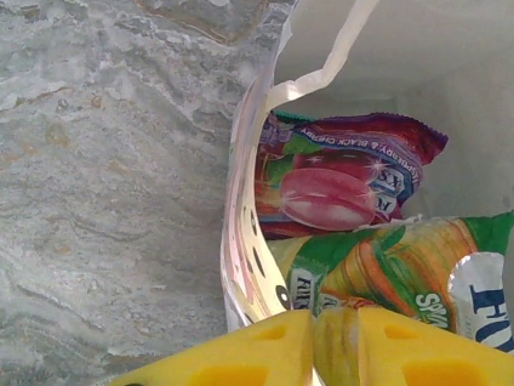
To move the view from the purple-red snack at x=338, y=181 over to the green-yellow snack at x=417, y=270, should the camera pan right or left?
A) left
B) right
B)
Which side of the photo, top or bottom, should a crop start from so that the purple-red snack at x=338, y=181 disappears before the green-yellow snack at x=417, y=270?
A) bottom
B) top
B)
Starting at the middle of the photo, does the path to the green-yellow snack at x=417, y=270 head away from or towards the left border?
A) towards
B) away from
B)
